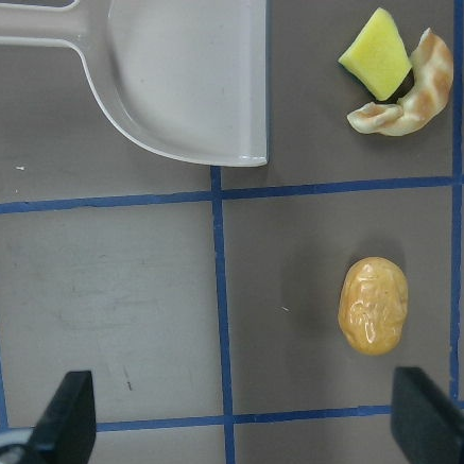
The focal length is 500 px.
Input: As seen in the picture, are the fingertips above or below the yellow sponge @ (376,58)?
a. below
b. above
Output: a
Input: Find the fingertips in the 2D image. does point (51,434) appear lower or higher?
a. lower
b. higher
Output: a
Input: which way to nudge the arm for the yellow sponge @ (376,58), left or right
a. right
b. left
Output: a
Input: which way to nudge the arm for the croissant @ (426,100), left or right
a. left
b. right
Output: b
